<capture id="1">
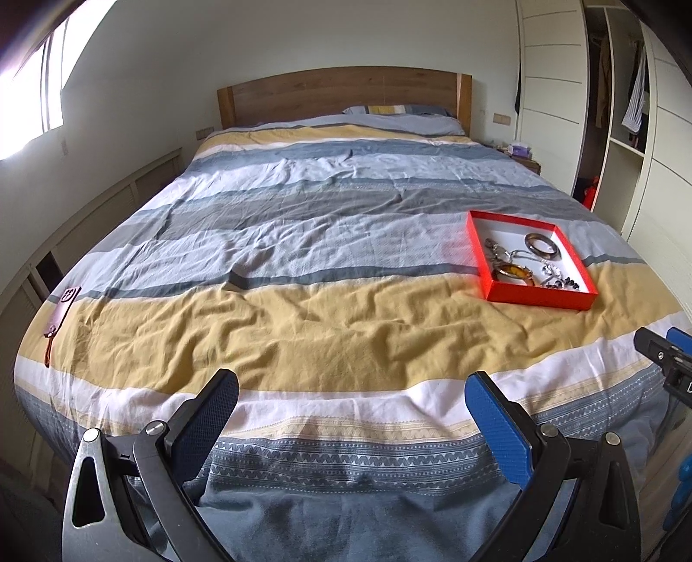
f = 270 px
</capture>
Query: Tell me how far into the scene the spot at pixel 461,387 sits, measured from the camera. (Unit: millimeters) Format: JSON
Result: {"estimate_mm": 241}
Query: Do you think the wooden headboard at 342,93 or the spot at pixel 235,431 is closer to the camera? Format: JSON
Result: {"estimate": "spot at pixel 235,431"}
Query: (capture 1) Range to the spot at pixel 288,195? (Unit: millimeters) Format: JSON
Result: {"estimate_mm": 626}
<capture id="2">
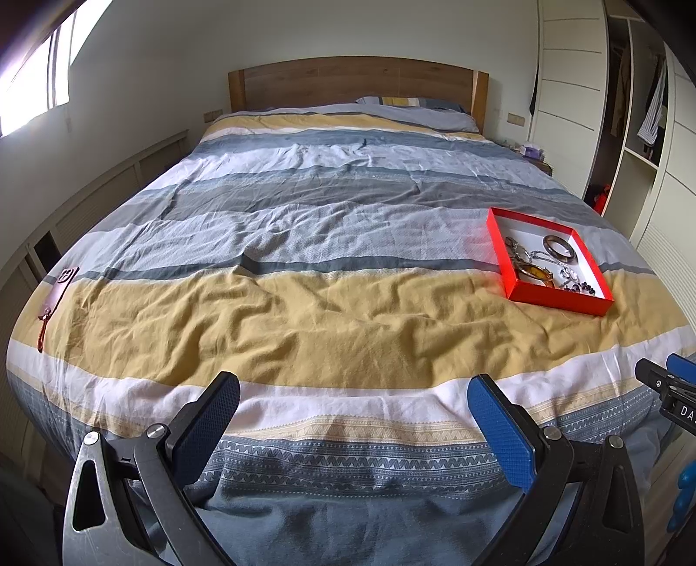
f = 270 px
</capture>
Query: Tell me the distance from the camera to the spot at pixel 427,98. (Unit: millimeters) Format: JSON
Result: {"estimate_mm": 1437}
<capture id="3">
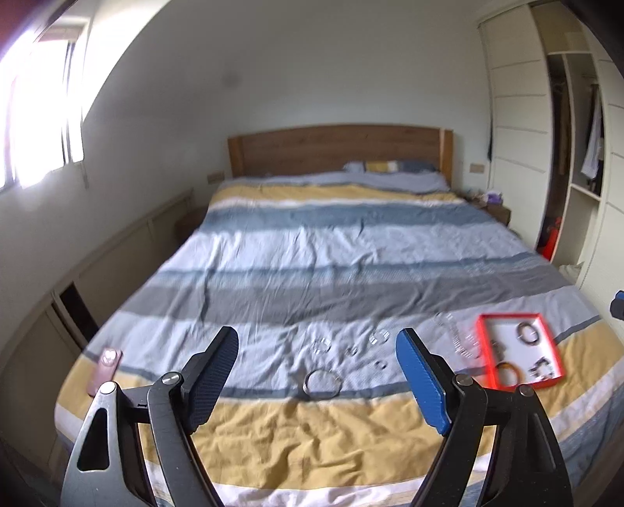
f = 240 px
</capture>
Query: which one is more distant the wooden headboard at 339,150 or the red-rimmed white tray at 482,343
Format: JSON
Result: {"estimate": "wooden headboard"}
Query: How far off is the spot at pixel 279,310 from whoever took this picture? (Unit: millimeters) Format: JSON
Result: {"estimate_mm": 598}
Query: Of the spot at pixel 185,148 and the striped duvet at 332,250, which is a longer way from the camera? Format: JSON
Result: {"estimate": "spot at pixel 185,148"}
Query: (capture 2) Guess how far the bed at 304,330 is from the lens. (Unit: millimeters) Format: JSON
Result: {"estimate_mm": 263}
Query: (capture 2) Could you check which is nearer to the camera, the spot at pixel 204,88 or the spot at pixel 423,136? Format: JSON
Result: {"estimate": "spot at pixel 423,136"}
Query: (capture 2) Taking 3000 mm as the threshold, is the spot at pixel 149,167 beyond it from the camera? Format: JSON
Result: {"estimate": false}
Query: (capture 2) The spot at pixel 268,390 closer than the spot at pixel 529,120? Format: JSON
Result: {"estimate": true}
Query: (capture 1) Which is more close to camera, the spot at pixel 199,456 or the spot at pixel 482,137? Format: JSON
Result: {"estimate": "spot at pixel 199,456"}
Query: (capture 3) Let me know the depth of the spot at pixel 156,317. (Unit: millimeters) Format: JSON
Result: {"estimate_mm": 568}
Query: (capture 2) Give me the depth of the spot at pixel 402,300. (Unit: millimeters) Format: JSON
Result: {"estimate_mm": 309}
